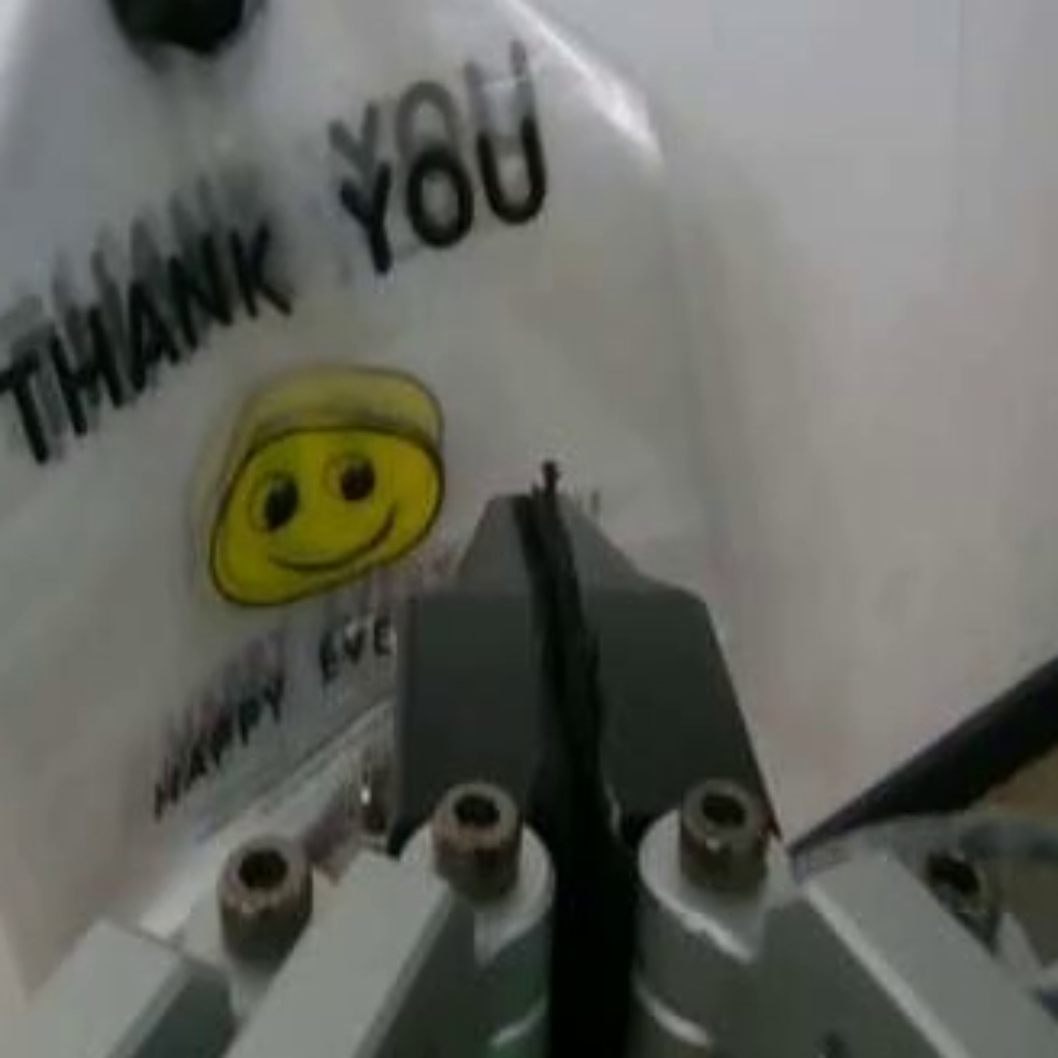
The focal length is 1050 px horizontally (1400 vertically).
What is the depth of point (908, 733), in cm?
68.7
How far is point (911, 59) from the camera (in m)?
0.54
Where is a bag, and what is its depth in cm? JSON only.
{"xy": [243, 291], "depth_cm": 41.9}
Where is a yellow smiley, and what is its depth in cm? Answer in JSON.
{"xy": [330, 495], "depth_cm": 45.0}
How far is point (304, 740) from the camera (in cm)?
47.4
